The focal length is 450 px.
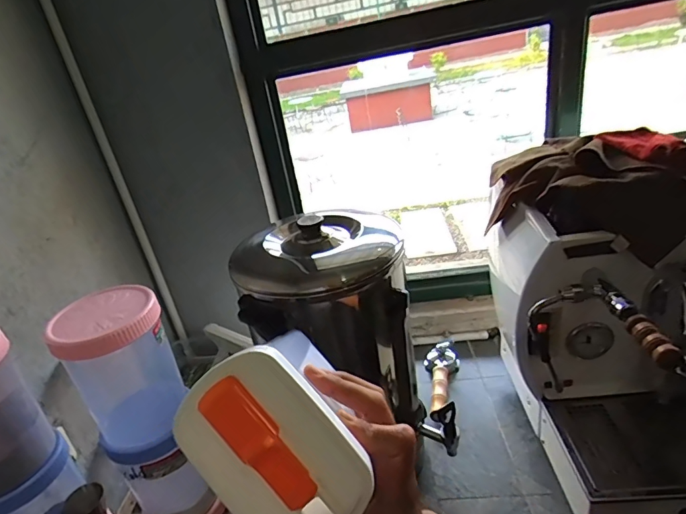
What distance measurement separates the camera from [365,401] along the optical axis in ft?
1.042

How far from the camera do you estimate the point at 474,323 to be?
1.150 meters

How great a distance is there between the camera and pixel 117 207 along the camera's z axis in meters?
0.982

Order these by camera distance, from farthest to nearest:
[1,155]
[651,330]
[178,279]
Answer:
[178,279], [1,155], [651,330]

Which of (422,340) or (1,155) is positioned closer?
(1,155)

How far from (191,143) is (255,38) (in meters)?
0.259

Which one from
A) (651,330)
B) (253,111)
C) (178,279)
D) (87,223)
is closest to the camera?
(651,330)

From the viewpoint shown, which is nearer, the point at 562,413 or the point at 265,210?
the point at 562,413

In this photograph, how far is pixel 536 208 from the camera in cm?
72.2

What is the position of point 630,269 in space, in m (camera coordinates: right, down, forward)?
(0.406, 0.018, 0.659)

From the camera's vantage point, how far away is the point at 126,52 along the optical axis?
91.3 centimetres

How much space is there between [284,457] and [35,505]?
2.097ft

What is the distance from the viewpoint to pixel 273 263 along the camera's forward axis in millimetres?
643

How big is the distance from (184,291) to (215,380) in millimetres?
896

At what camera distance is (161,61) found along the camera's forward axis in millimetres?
916

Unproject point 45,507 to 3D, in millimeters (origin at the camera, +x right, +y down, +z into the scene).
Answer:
(-461, 389, 657)

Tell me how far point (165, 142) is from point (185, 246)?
0.804 ft

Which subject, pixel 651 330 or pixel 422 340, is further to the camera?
pixel 422 340

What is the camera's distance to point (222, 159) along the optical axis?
995 millimetres

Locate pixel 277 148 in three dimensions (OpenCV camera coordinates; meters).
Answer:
(-0.153, -0.250, 1.035)

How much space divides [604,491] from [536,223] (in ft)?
1.252

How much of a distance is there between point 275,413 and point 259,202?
31.36 inches

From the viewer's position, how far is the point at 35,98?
0.777m
